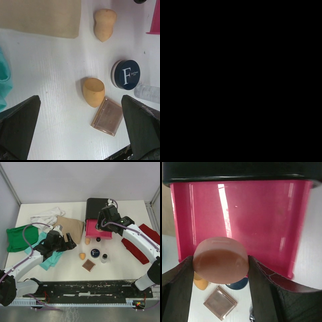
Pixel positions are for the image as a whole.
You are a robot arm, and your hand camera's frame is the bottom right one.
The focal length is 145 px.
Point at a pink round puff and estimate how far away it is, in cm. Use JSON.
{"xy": [220, 259], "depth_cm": 12.8}
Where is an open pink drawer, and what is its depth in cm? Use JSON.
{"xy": [241, 205], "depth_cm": 20.6}
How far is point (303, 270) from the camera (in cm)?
30.9
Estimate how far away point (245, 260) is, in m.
0.131
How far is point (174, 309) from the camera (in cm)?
8.2
